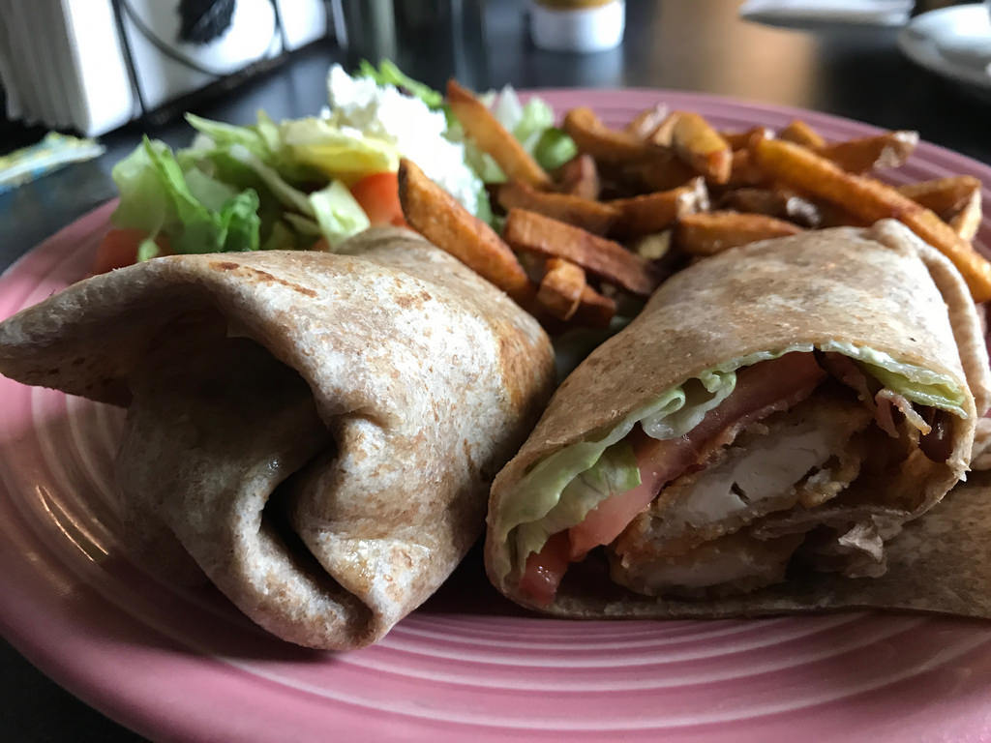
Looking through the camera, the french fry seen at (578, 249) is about 30.2 cm away.
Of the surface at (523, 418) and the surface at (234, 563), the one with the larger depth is the surface at (523, 418).
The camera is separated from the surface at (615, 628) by 23.5 cm.
